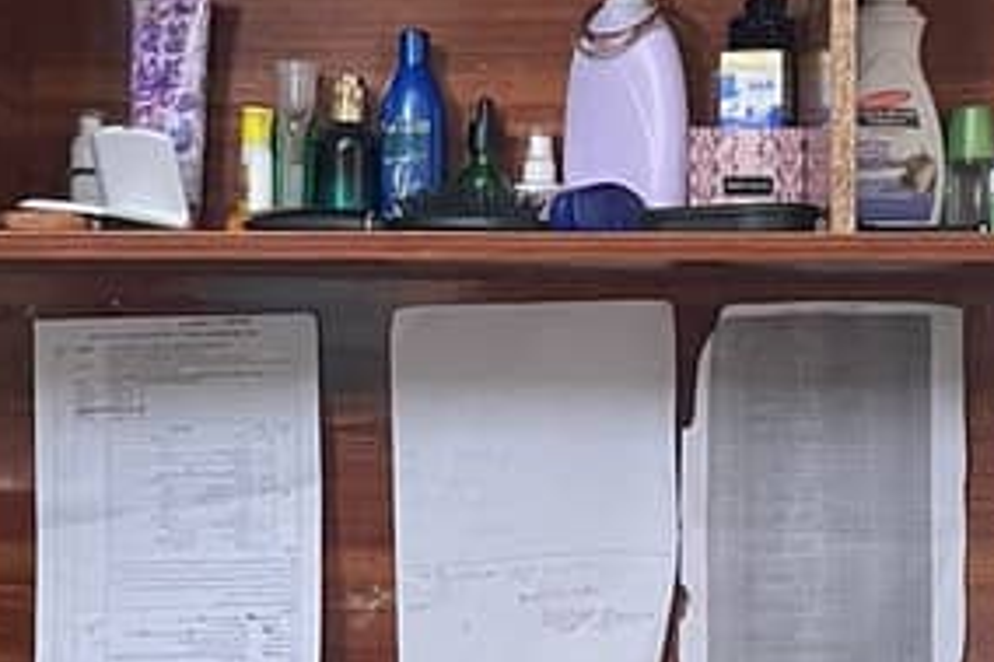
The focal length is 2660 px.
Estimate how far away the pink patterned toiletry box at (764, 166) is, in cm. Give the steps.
Edge pixels: (690, 168), (824, 168)
Physical size ≈ 9.0 cm
Apparent size = 824 - 690 = 134 px
Distance = focal length * physical size / apparent size = 2660 * 9.0 / 134 = 178.7 cm
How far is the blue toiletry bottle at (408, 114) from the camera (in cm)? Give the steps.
Edge pixels: (412, 26), (412, 225)
Physical size ≈ 13.9 cm
Apparent size = 225 - 26 = 199 px
Distance = focal length * physical size / apparent size = 2660 * 13.9 / 199 = 185.8 cm
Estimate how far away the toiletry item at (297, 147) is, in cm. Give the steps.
Edge pixels: (298, 58), (294, 216)
Physical size ≈ 11.0 cm
Apparent size = sqrt((298 - 294)^2 + (216 - 58)^2) = 158 px
Distance = focal length * physical size / apparent size = 2660 * 11.0 / 158 = 185.2 cm
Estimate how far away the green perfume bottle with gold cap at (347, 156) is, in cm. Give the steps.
Edge pixels: (348, 69), (341, 223)
Physical size ≈ 10.7 cm
Apparent size = sqrt((348 - 341)^2 + (223 - 69)^2) = 154 px
Distance = focal length * physical size / apparent size = 2660 * 10.7 / 154 = 184.8 cm
